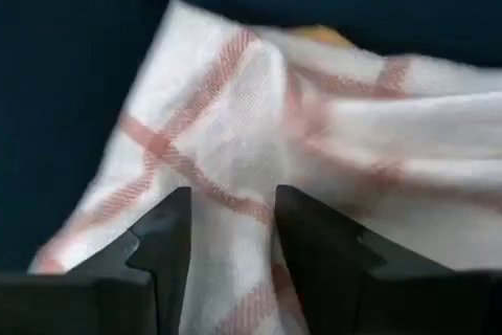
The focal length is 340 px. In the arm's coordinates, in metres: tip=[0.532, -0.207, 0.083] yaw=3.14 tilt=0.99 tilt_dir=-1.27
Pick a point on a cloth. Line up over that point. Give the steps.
Cloth: at (265, 109)
Where the gripper would land: (234, 204)
Offset right in the image ≈ 0.015 m
Offset up in the image ≈ 0.028 m
Image right, in the arm's axes = (cos(yaw), sin(yaw)) = (cos(3.14), sin(3.14)) = (-1.000, 0.002)
Image up, in the arm's axes = (-sin(yaw), cos(yaw)) = (-0.002, -1.000)
Move = offset right × image right + offset up × image up = 0.015 × (-1.000, 0.002) + 0.028 × (-0.002, -1.000) = (-0.015, -0.028) m
New position = tip + move = (0.532, -0.207) + (-0.015, -0.028) = (0.517, -0.235) m
Distance to move = √((-0.015)² + (-0.028)²) = 0.032 m
Already lined up (within 0.02 m)? 0.032 ≥ 0.02, so no
